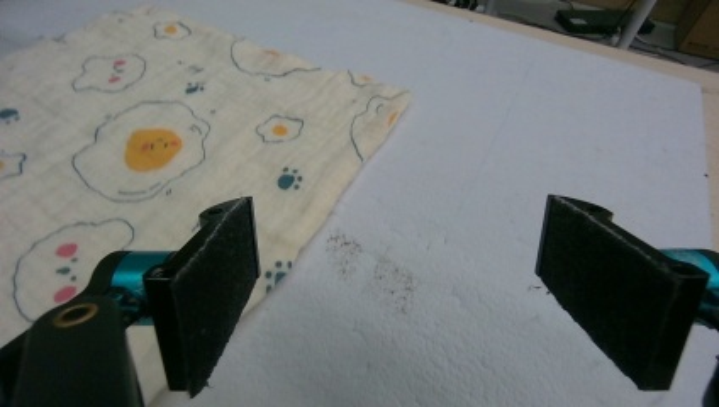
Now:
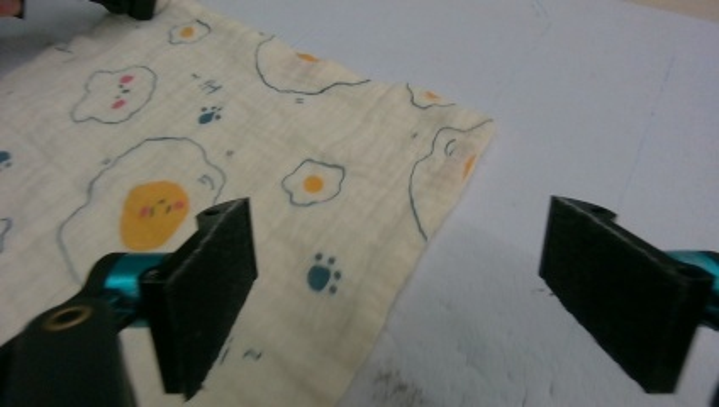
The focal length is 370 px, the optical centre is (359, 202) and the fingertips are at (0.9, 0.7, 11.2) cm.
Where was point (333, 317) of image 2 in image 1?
[297, 203]
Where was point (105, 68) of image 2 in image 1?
[99, 54]
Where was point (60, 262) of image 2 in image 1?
[76, 179]
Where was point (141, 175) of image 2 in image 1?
[140, 124]
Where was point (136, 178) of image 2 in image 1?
[136, 126]
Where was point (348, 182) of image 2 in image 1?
[306, 129]
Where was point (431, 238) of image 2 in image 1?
[366, 160]
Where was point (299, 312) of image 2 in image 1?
[272, 202]
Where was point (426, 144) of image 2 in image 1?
[362, 106]
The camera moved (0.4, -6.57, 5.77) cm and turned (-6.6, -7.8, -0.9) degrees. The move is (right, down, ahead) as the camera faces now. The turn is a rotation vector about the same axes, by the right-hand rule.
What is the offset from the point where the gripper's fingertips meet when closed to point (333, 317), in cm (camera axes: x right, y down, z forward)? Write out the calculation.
Match in image 1: (297, 203)
Lens distortion: small
Corrected for the turn = (297, 203) rotated by (6.6, 7.8, 0.9) degrees = (348, 160)
Shift in y = 160 - 317 = -157 px
Pixels from centre = 160 - 202 = -42 px
Depth = (focal length × move down - pixels from centre × move ahead) / shift = (370 × (-6.57) - (-42) × 5.77) / (-157) = (-2430.9 - (-242.34)) / (-157) = -2188.56 / (-157) = 13.9 cm
Right of the camera = (x - centre x) × depth / focal length = (333 - 359) × 13.9 / 370 = -1.0 cm
Down from the camera = (y - centre y) × depth / focal length = (317 - 202) × 13.9 / 370 = 4.3 cm
Offset = (right, down, depth) - fingertips = (-1.0, 4.3, 13.9) - (0.9, 0.7, 11.2) = (-1.9, 3.6, 2.7) cm
Between the fingers? no
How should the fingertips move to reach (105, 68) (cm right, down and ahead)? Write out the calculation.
Match in image 1: (99, 54)
Lens distortion: small
Corrected for the turn = (99, 54) rotated by (6.6, 7.8, 0.9) degrees = (159, 13)
Shift in y = 13 - 68 = -55 px
Pixels from centre = 13 - 202 = -189 px
Depth = (focal length × move down - pixels from centre × move ahead) / shift = (370 × (-6.57) - (-189) × 5.77) / (-55) = (-2430.9 - (-1090.53)) / (-55) = -1340.37 / (-55) = 24.4 cm
Right of the camera ≈ -16.9 cm
Down from the camera ≈ -9.0 cm
Offset = (right, down, depth) - fingertips = (-16.9, -9.0, 24.4) - (0.9, 0.7, 11.2) = (-17.8, -9.7, 13.2) cm
Between the fingers? no
